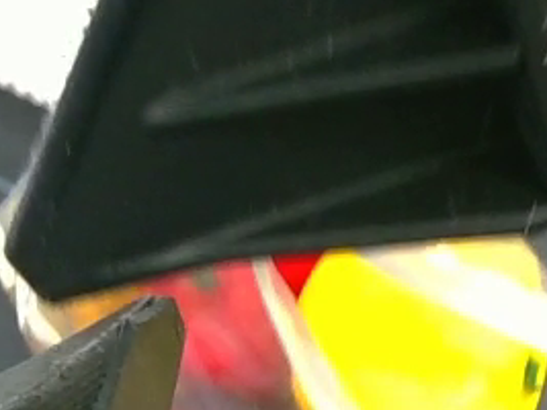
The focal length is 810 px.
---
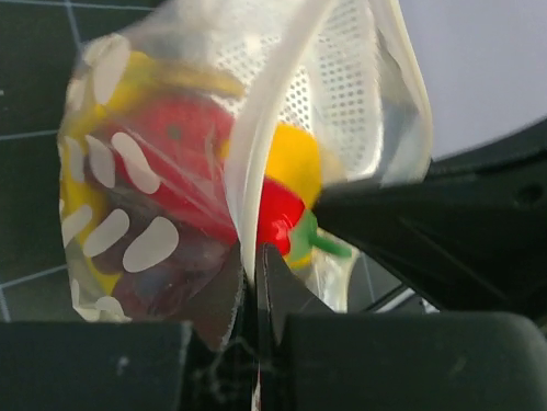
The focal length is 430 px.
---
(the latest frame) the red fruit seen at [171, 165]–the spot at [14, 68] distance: 9.8 inches
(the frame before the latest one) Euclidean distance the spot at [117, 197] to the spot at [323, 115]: 1.2 inches
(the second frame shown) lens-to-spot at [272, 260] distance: 4.7 inches
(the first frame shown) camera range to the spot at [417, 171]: 4.2 inches
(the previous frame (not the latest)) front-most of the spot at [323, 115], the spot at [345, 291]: The spot at [323, 115]
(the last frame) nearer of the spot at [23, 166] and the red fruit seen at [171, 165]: The red fruit seen at [171, 165]
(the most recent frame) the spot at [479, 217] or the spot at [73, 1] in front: The spot at [479, 217]
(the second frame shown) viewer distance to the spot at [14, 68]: 12.8 inches
